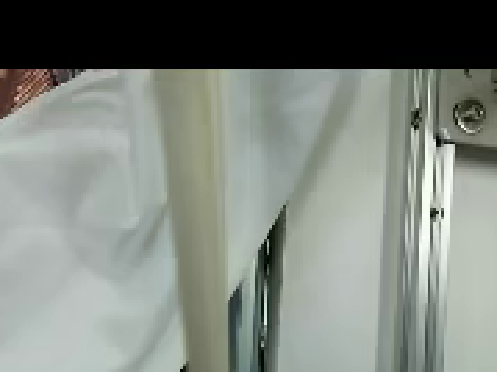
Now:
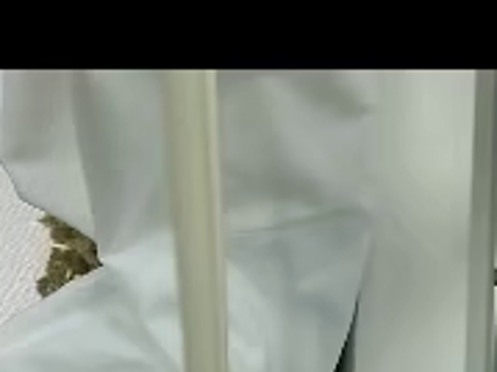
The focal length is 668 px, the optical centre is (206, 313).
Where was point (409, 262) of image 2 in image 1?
[336, 102]
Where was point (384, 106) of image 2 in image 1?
out of view
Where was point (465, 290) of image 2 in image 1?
[384, 130]
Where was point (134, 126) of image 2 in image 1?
out of view
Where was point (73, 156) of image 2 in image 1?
out of view
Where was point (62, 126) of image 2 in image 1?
out of view
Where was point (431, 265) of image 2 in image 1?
[355, 106]
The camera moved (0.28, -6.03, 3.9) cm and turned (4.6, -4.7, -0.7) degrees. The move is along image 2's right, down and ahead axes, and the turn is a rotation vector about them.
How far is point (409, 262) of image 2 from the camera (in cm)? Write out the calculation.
Match in image 1: (336, 102)
Lens distortion: small
Without the rotation = (336, 102) rotated by (-4.6, 4.7, 0.7) degrees = (393, 158)
Disparity in y = 158 - 262 = -104 px
Pixels from centre = 158 - 313 = -155 px
Depth = (focal length * move down - pixels from centre * move ahead) / disparity = (668 * (-6.03) - (-155) * 3.9) / (-104) = (-4028.04 - (-604.5)) / (-104) = -3423.54 / (-104) = 32.9 cm
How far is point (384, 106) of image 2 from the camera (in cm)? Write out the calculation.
Match in image 1: out of view, so can't triangulate
Depth by eye ≈ 32.7 cm
